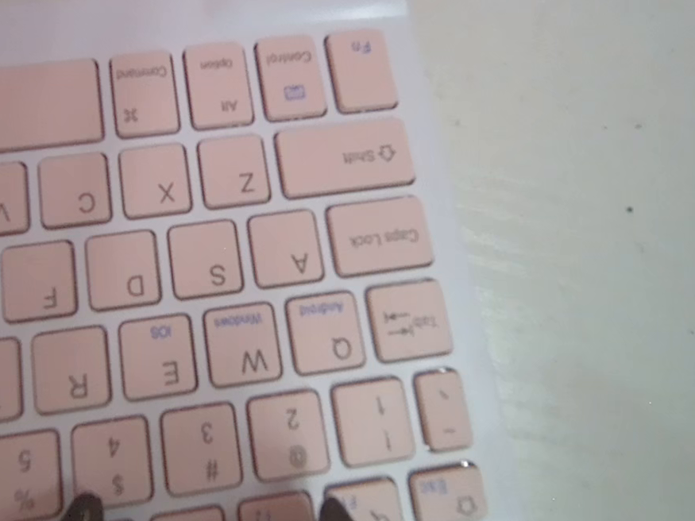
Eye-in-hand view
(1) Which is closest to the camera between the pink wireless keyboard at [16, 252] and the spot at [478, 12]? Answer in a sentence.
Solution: The closer one is the pink wireless keyboard at [16, 252].
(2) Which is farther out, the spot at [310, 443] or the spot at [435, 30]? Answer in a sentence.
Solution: The spot at [435, 30], it's more distant.
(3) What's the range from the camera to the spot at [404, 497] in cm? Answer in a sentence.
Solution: That's 11.3 cm.
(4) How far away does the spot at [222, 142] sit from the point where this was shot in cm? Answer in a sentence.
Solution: The camera is 11.1 cm from the spot at [222, 142].
